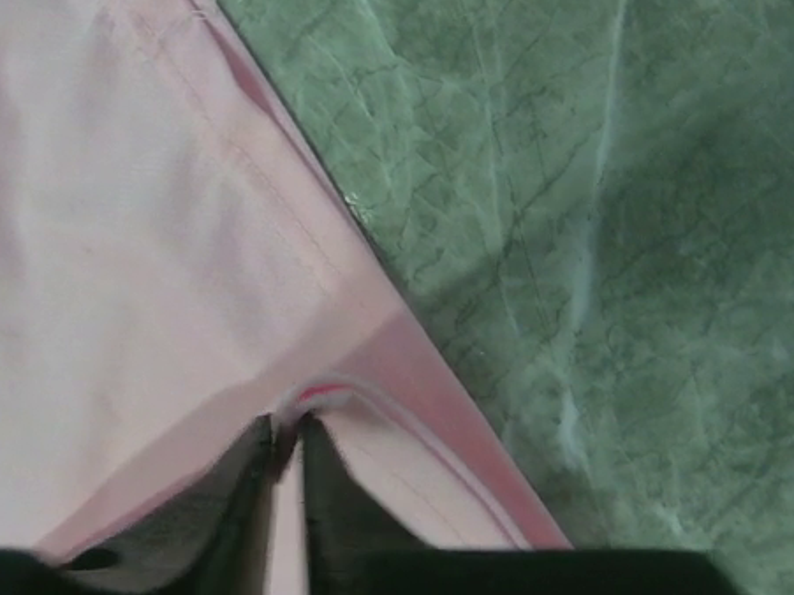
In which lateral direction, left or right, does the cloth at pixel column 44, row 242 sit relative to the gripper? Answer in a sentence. Compared with the jaws, the cloth at pixel column 44, row 242 is off to the left.
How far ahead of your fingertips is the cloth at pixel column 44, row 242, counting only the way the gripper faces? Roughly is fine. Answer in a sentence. The cloth at pixel column 44, row 242 lies ahead of the gripper tips, along the gripper axis, by 8 centimetres.
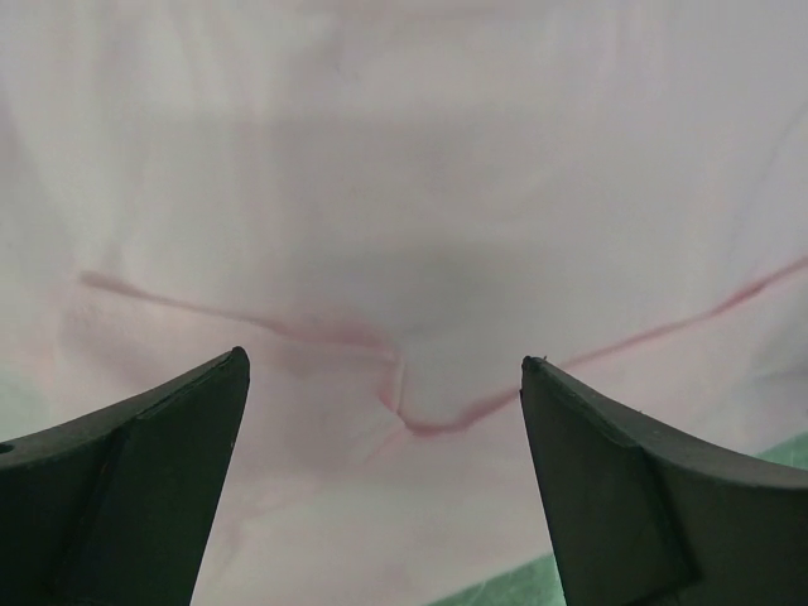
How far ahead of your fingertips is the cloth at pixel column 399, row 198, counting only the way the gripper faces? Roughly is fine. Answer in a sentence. The cloth at pixel column 399, row 198 lies ahead of the gripper tips, along the gripper axis, by 12 centimetres.
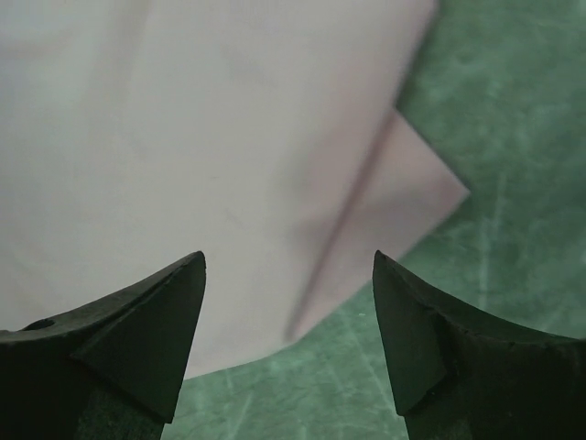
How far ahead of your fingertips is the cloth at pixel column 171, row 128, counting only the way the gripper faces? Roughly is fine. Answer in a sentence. The cloth at pixel column 171, row 128 lies ahead of the gripper tips, along the gripper axis, by 10 centimetres.
